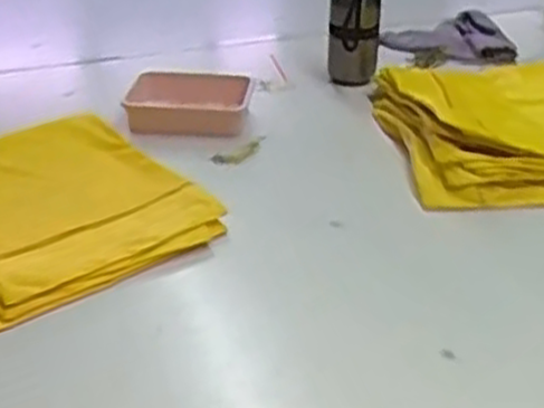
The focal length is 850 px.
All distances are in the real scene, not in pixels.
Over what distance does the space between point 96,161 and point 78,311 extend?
28.3 cm

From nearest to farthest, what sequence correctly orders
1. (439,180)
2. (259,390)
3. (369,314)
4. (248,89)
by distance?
(259,390)
(369,314)
(439,180)
(248,89)

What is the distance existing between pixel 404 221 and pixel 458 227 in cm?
6.0

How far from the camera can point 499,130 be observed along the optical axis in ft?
3.495

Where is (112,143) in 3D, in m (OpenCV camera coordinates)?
(-0.202, -0.076, 1.075)

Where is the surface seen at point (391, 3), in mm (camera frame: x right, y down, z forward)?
(300, -502, 2150)

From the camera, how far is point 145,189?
0.991 m

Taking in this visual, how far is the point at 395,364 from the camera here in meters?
0.744

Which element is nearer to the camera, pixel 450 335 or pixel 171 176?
pixel 450 335

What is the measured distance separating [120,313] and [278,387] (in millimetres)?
182

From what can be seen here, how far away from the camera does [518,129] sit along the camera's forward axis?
108.6 centimetres

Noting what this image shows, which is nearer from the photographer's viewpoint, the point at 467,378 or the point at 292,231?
the point at 467,378

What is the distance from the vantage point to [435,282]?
2.818 feet

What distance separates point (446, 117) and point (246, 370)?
1.493 feet

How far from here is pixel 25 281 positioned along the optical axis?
2.706 feet

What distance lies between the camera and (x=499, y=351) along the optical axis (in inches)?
30.56

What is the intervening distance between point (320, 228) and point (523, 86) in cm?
47.5

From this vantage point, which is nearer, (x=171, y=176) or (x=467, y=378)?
(x=467, y=378)

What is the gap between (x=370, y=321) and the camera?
79.5cm

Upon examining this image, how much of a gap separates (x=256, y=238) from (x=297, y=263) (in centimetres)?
7.4

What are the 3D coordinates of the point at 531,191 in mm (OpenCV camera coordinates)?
(305, -15, 1013)

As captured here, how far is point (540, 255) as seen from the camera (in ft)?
3.012

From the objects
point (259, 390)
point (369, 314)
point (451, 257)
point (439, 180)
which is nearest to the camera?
point (259, 390)
